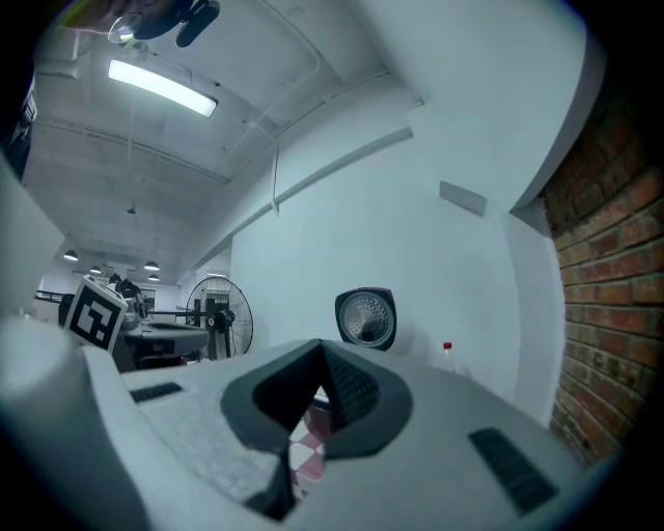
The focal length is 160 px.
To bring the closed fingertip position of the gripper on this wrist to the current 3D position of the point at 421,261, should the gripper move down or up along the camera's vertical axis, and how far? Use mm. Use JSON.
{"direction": "up", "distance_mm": 70}

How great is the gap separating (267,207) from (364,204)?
40.58 inches

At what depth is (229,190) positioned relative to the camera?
2.310m

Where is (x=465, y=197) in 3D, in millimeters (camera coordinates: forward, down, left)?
(505, -290, -599)

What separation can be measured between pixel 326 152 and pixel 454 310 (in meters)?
1.310

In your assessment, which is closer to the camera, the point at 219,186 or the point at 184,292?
the point at 219,186

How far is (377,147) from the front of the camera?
2.853 ft

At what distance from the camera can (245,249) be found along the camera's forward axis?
1690 mm

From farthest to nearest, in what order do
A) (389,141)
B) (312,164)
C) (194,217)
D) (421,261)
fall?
(194,217) > (312,164) > (389,141) > (421,261)

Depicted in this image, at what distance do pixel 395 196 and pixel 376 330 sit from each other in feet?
2.290

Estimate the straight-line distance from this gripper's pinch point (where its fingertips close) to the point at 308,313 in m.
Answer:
0.960

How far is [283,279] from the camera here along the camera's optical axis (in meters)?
1.214

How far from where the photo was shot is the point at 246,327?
145.9 centimetres

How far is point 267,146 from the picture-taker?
1.785 m

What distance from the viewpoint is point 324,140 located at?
1.104 m

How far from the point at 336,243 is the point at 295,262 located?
37.4 cm

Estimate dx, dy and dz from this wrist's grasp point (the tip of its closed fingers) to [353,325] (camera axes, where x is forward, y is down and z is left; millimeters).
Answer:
(538, 205, -128)

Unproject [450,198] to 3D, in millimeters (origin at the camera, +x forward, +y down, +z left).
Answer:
(587, -315, -591)

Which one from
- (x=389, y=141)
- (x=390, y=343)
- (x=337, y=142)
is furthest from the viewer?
(x=337, y=142)

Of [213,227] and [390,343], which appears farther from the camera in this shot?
[213,227]

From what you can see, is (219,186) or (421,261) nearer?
(421,261)

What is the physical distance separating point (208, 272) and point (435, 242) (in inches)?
198.20

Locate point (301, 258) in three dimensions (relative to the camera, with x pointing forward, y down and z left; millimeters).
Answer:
(1128, -48, 172)

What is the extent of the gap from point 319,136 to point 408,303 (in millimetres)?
1470

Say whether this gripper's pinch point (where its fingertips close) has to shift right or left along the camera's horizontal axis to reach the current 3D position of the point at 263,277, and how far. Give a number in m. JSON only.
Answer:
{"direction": "left", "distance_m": 0.566}

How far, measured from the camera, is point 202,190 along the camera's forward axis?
2552mm

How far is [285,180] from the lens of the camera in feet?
4.303
